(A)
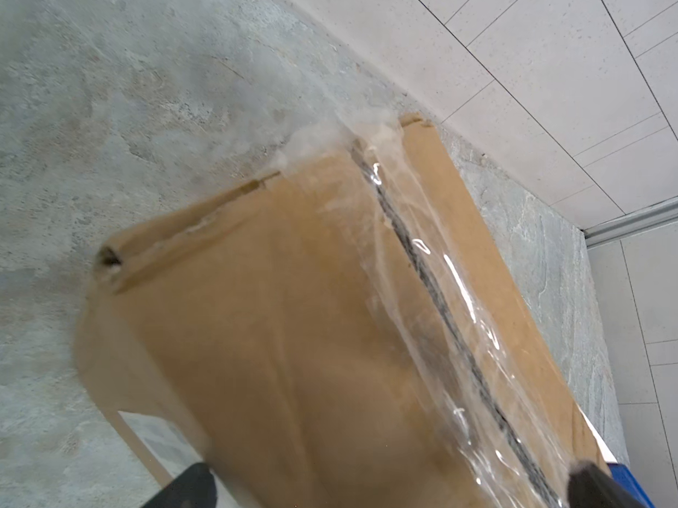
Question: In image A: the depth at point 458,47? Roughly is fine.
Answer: 41 cm

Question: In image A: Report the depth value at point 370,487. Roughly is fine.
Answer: 9 cm

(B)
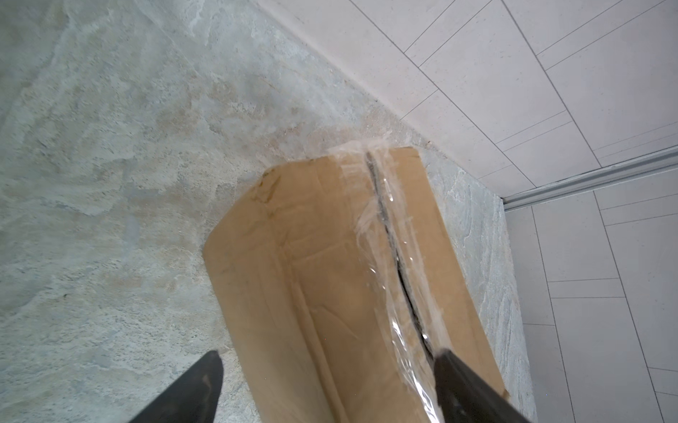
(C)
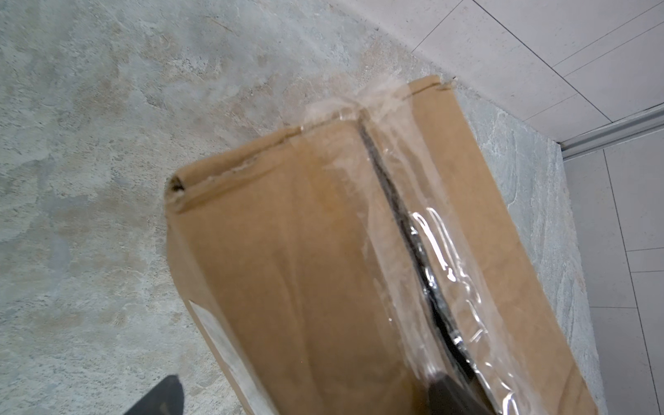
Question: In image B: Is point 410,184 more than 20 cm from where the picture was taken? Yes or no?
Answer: No

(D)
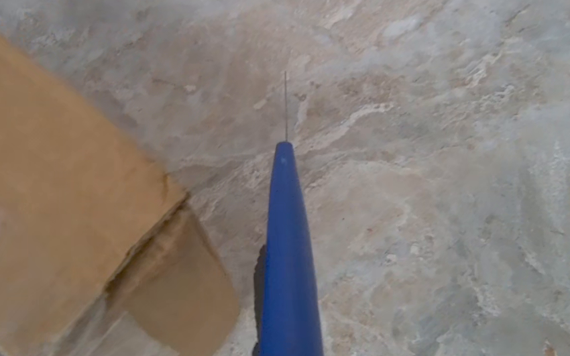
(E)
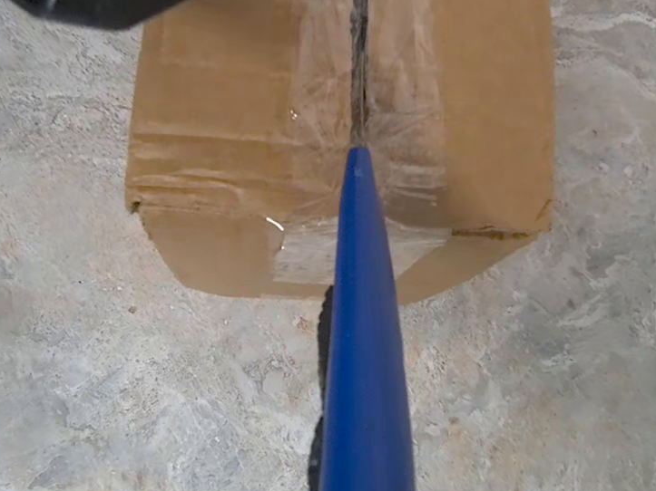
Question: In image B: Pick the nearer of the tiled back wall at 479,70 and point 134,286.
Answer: Point 134,286

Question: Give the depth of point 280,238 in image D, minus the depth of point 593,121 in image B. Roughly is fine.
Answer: -38 cm

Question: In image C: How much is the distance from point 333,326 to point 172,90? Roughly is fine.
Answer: 23 cm

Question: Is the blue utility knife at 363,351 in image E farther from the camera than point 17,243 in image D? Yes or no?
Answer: No

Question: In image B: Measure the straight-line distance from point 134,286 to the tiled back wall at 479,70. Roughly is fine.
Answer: 54 cm

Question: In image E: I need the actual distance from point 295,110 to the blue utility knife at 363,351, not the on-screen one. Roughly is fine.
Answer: 9 cm

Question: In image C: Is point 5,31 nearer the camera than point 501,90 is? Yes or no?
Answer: Yes

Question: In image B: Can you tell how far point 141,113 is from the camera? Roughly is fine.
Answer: 22 cm

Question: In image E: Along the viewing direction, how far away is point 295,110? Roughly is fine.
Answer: 17 cm

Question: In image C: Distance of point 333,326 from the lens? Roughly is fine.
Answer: 8 cm

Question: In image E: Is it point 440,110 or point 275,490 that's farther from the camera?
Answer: Point 275,490

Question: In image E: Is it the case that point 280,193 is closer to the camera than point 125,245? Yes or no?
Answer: Yes

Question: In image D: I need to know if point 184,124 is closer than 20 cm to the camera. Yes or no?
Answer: No

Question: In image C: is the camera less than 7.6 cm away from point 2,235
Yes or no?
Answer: No

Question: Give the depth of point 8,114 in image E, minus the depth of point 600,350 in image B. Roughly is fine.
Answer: -20 cm

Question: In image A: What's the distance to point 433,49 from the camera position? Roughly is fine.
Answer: 42 cm

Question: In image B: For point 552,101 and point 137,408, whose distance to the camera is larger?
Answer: Point 552,101

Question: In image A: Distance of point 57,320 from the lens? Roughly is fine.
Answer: 20 cm

